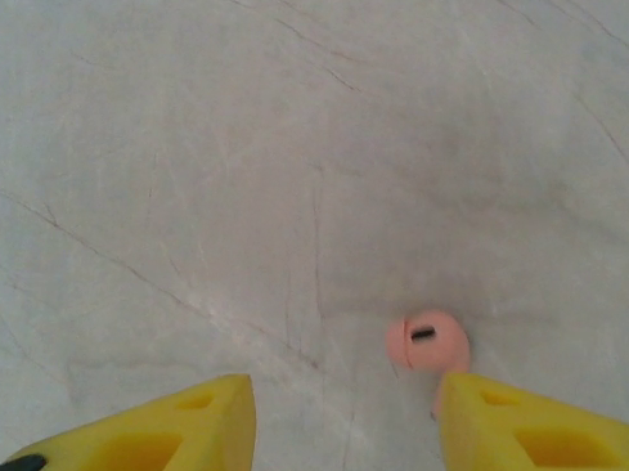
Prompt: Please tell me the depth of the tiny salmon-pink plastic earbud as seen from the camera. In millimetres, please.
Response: 129 millimeters

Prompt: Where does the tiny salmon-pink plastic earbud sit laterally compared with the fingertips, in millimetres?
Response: Right by 22 millimeters

